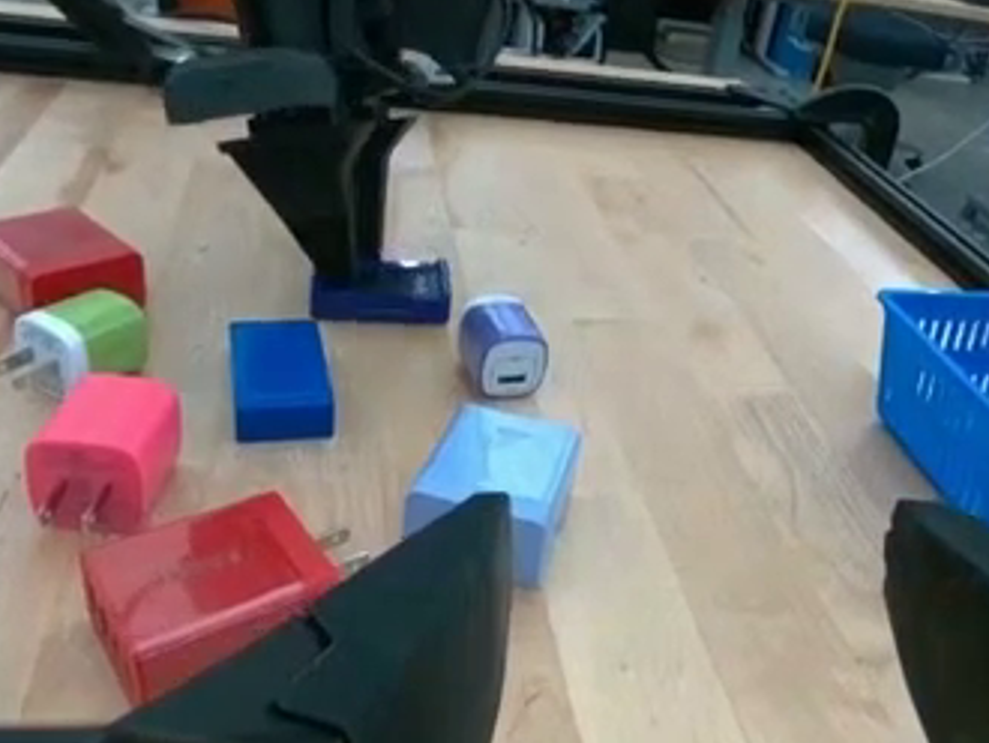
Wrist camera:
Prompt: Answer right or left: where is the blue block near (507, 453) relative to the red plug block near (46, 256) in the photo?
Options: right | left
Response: right

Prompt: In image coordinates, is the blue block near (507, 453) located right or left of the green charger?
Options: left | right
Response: right

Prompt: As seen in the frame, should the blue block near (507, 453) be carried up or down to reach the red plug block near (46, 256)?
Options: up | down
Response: up

